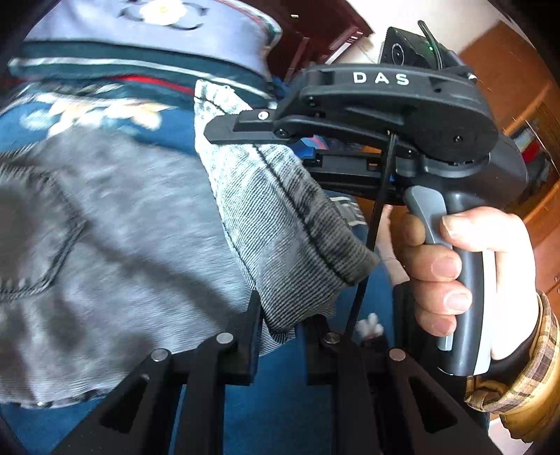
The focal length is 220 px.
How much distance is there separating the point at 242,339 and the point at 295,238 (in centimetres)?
5.1

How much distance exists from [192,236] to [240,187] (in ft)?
0.291

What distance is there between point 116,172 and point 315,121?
0.193 metres

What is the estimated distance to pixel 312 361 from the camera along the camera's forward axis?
69 millimetres

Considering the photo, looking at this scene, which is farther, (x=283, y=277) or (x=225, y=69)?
(x=225, y=69)

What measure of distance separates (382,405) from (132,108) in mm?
385

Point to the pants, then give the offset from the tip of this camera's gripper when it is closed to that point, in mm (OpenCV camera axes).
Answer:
[133,245], offset (-117, -30, 18)

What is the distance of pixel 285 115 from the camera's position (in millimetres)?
96

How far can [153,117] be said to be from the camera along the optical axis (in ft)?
0.768

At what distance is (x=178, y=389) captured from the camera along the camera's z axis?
6.2 cm

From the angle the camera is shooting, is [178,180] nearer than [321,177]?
No

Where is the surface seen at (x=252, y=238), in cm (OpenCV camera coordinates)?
(-1.3, -0.1, 12.2)

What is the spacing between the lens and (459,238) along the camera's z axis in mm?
83

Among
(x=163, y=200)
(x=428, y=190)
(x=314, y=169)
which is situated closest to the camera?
(x=428, y=190)

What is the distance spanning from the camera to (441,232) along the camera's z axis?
0.086 m

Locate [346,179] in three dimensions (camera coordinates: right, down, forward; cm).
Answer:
(5.1, -4.4, 14.5)

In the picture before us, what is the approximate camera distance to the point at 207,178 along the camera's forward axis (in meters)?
0.239

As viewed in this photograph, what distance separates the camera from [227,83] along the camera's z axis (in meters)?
0.294
